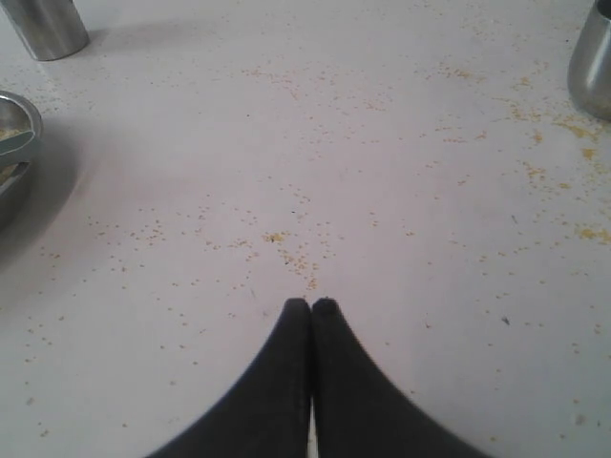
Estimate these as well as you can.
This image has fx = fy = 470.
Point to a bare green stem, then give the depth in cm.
Not visible
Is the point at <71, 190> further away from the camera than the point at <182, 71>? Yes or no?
No
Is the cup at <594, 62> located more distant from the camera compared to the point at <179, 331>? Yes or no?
Yes
